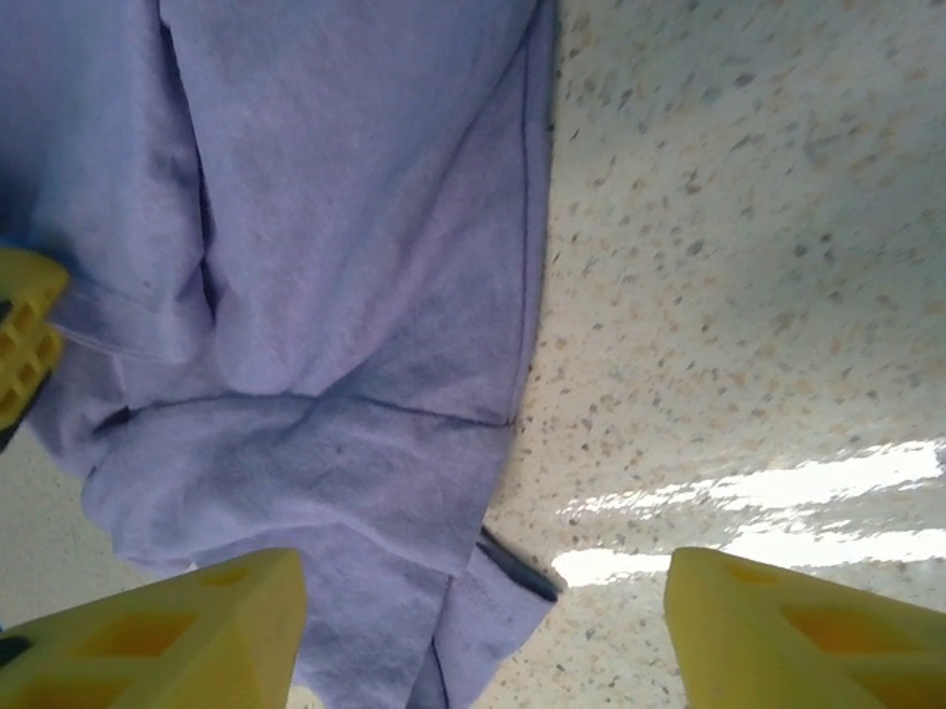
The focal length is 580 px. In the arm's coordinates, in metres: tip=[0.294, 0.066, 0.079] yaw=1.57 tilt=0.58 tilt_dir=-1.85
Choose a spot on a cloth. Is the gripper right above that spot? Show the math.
Cloth: at (287, 195)
Spot straight below the gripper: (627, 424)
Offset right in the picture ≈ -0.097 m
Offset up in the picture ≈ 0.057 m
Picture right, in the arm's axes = (cos(yaw), sin(yaw)) = (cos(1.57), sin(1.57)) = (0.001, 1.000)
Picture up, in the arm's axes = (-sin(yaw), cos(yaw)) = (-1.000, 0.001)
Move = offset right * picture right + offset up * picture up = -0.097 * (0.001, 1.000) + 0.057 * (-1.000, 0.001) = (-0.057, -0.097) m
New position = tip + move = (0.294, 0.066) + (-0.057, -0.097) = (0.237, -0.031) m
Distance to move = sqrt((-0.057)^2 + (-0.097)^2) = 0.113 m
Lined up (within 0.02 m)? 0.113 >= 0.02, so no
